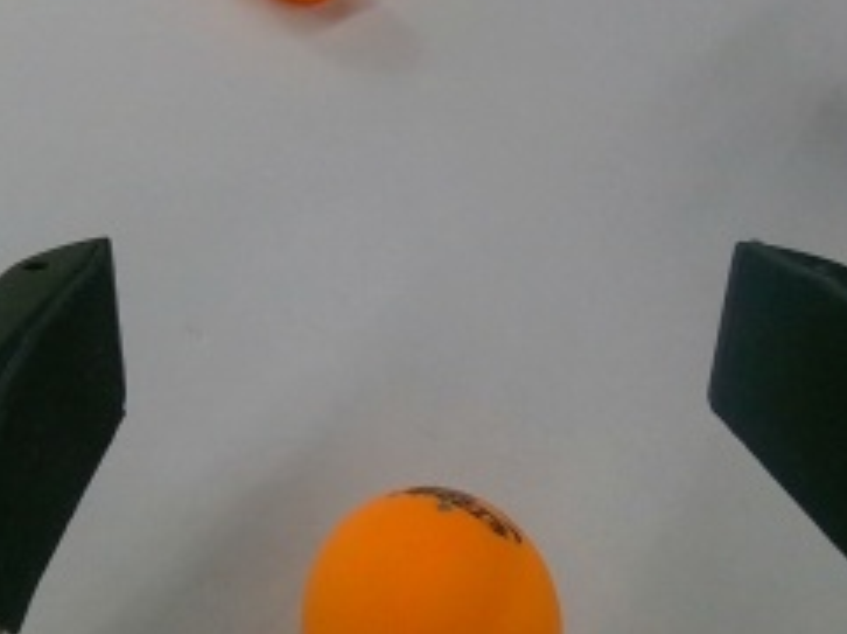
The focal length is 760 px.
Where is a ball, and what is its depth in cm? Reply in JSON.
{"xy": [428, 597], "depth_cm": 10.7}
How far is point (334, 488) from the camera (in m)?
0.154
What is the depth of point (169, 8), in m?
0.251
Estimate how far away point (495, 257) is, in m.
0.202
